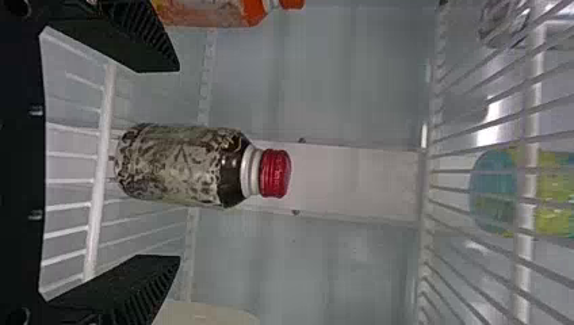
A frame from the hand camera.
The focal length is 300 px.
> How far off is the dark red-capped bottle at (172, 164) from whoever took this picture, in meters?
0.209m
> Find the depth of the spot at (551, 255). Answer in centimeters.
16.4cm
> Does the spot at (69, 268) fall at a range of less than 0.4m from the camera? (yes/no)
yes
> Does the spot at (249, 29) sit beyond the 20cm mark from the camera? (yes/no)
yes
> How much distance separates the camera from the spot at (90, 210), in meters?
0.206m
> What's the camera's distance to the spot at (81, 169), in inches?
7.8in
